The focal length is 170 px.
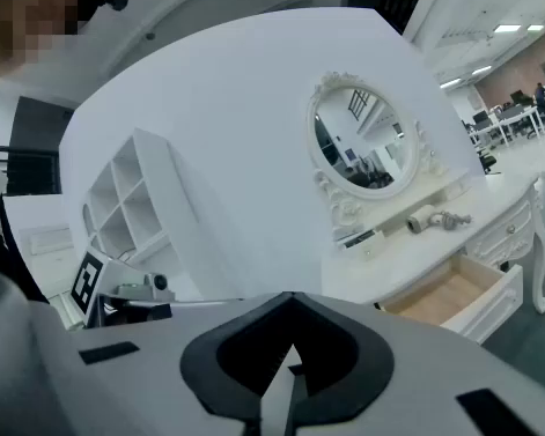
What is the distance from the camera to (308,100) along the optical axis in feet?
2.529

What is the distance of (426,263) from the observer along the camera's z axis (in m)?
0.381

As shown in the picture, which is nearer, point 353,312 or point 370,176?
point 353,312

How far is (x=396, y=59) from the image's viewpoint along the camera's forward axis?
595 mm

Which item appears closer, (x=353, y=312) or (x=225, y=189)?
(x=353, y=312)

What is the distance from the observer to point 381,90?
655 millimetres

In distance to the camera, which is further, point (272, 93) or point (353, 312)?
point (272, 93)

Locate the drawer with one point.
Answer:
(457,297)

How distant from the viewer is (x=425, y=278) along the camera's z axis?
17.44 inches

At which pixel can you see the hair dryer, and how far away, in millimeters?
(425, 220), 507 millimeters

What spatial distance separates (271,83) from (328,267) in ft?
3.280

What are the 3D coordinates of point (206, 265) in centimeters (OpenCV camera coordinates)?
(-36.2, 25.9, 93.6)

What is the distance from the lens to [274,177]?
2.928 ft

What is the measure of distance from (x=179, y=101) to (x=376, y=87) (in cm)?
121.5

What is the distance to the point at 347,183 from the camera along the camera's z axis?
0.776m

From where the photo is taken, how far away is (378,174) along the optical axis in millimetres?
758

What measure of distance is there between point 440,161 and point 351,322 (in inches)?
41.07

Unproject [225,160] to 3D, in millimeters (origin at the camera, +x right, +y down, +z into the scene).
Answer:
(-274, -323, 955)

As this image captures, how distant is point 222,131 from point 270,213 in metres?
0.548
